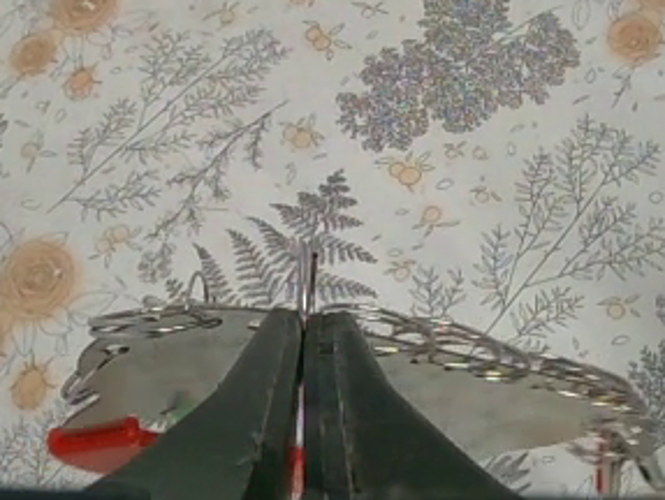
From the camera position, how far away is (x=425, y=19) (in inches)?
19.21

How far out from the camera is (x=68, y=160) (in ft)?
1.570

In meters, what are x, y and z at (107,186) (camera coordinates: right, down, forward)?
(-0.117, -0.033, 0.469)

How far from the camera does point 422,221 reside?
44.1 cm

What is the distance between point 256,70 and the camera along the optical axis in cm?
48.7

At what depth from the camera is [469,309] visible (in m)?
0.421

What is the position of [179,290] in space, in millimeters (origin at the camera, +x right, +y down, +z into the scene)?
(-75, 20, 441)

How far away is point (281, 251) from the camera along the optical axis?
17.46 inches

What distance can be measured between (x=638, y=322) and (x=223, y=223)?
203mm

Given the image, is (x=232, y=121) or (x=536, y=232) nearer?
(x=536, y=232)

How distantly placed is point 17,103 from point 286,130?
15.5 cm

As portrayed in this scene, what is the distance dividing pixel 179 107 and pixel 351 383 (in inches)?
15.62

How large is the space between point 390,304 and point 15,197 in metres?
0.207

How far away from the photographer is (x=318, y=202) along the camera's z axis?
0.452m

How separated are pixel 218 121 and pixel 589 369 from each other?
0.225 metres

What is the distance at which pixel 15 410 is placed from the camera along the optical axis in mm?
426

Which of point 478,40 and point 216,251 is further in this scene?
point 478,40

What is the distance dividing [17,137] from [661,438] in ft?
1.173

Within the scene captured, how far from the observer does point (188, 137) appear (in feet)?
1.558

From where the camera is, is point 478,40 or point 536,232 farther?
point 478,40

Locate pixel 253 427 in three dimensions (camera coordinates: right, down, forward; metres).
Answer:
(-0.008, 0.018, 0.093)
